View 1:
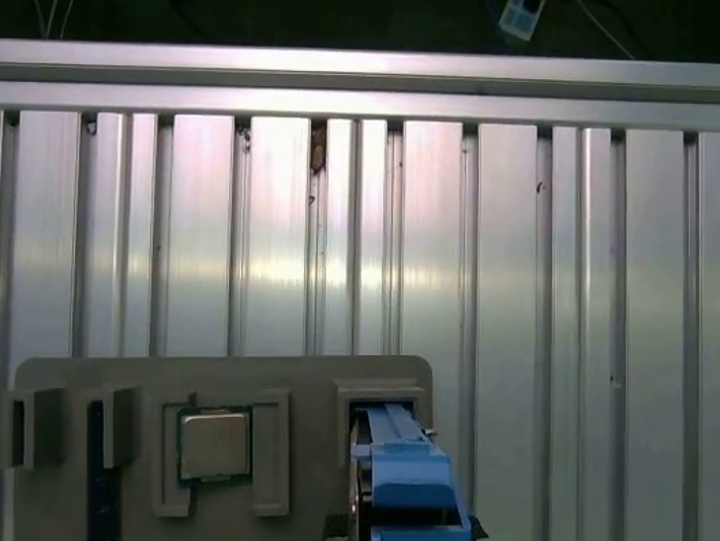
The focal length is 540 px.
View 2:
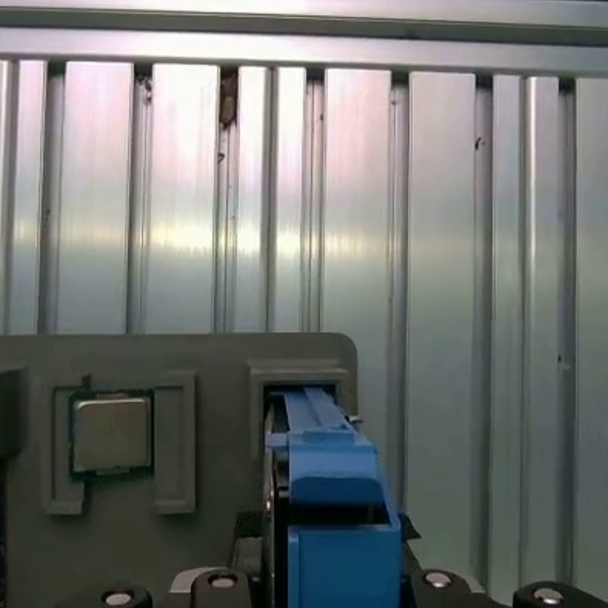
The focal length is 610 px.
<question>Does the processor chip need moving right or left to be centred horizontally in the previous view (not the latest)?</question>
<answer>Right.</answer>
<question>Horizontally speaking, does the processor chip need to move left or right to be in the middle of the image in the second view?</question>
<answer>Right.</answer>
